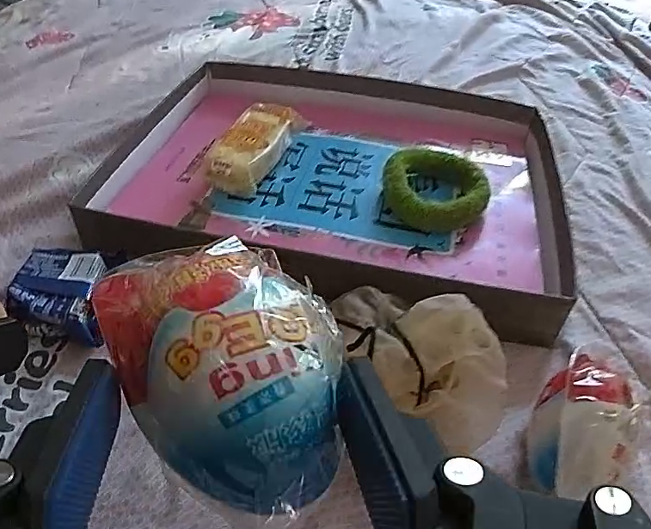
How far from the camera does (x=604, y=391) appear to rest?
0.190 meters

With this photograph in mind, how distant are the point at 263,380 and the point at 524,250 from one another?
258mm

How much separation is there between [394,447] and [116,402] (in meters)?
0.063

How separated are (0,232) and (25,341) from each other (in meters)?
0.195

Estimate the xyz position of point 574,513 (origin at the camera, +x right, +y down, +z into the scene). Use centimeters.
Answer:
(4.5, 4.3, 7.8)

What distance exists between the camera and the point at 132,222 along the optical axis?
283mm

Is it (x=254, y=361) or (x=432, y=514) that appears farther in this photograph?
(x=254, y=361)

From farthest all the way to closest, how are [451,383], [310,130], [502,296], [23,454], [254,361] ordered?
[310,130], [502,296], [451,383], [254,361], [23,454]

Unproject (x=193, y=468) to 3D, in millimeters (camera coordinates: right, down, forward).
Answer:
(-27, 44, 104)

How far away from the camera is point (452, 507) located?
0.255 feet

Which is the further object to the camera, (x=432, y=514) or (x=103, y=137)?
(x=103, y=137)

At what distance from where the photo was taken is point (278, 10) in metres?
0.618

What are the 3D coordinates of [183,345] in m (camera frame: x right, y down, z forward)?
(-0.029, 0.017, 0.106)

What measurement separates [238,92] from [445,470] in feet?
1.399

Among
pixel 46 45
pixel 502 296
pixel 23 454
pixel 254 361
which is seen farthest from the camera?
pixel 46 45

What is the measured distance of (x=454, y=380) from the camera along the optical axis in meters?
0.205

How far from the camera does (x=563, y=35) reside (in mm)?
593

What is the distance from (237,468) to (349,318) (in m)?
0.143

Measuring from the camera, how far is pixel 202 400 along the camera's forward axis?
101mm

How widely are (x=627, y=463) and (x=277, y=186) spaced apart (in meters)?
0.274

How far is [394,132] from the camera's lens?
0.416 metres

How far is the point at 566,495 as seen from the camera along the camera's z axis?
179 mm

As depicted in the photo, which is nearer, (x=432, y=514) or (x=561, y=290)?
(x=432, y=514)
